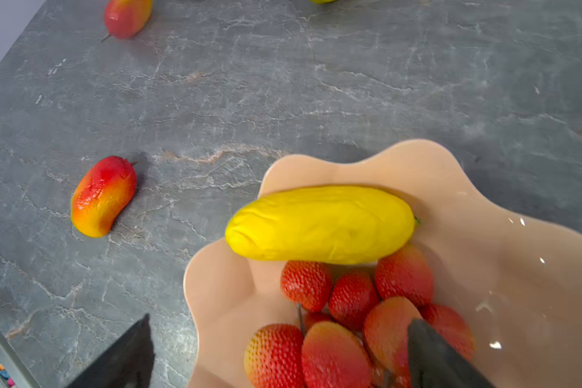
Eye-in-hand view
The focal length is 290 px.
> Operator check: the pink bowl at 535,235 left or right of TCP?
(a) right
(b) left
(a)
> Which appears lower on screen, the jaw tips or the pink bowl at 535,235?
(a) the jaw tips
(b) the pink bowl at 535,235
(a)
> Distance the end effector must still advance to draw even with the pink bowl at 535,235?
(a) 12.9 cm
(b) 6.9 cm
(b)
